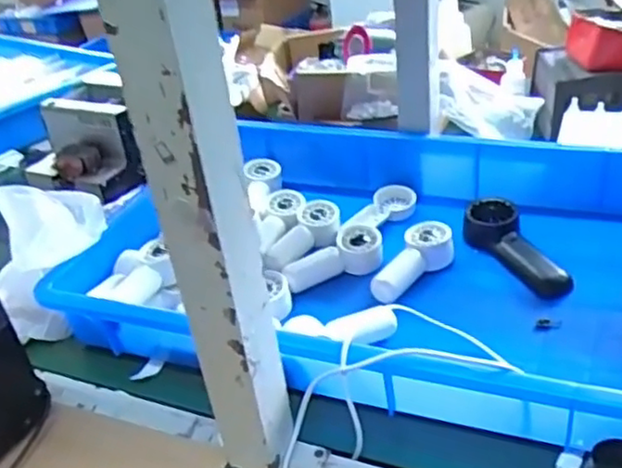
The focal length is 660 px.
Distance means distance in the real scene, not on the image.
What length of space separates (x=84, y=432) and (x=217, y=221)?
0.906 feet

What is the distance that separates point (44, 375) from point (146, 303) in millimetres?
114

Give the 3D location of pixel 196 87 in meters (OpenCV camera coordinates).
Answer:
(-0.058, -0.074, 0.346)

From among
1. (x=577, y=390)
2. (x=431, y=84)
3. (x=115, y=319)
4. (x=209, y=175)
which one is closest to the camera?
(x=209, y=175)

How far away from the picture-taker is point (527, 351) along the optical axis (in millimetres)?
585

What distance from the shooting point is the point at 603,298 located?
24.50 inches

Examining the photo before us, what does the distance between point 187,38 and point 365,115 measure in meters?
0.558

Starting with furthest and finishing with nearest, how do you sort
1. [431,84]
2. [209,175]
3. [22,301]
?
[431,84]
[22,301]
[209,175]

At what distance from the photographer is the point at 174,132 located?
1.156 feet

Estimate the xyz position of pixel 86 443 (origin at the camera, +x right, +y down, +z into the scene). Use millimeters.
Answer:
(-183, 171, 539)

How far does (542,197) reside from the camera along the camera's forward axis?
2.473 ft

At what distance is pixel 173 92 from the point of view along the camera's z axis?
1.115ft

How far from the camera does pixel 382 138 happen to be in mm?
816

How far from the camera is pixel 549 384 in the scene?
457mm

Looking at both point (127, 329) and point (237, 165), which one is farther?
point (127, 329)

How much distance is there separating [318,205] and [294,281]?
5.07 inches

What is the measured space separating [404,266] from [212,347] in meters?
0.278

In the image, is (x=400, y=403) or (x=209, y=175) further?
(x=400, y=403)

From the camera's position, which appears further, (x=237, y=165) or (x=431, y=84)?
(x=431, y=84)

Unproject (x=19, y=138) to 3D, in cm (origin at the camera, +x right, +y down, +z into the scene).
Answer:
(-47.5, -15.3, 111.9)

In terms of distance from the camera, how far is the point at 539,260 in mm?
676

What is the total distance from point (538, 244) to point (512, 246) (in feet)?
0.090

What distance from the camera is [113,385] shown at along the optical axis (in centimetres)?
62.4
